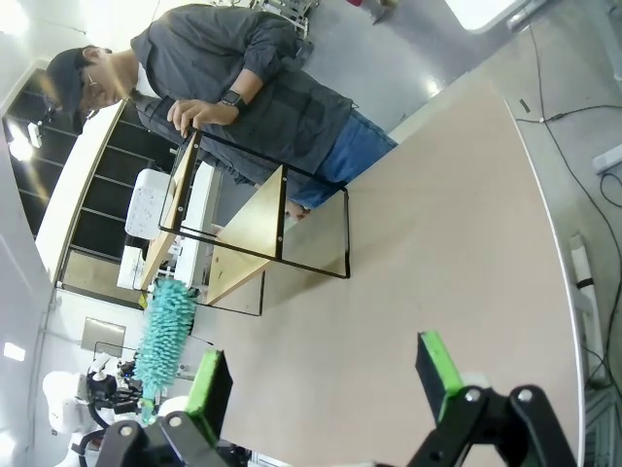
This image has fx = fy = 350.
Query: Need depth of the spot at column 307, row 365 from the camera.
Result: Looks like 70.7 cm.
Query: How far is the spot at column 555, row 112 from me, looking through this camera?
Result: Somewhere near 115.3 cm.
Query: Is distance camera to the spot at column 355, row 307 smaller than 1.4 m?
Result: Yes.
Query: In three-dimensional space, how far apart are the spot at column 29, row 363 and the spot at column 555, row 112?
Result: That's roughly 644.6 cm.
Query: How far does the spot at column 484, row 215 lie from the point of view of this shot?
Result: I'd estimate 44.0 cm.
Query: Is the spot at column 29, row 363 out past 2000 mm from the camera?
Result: Yes.
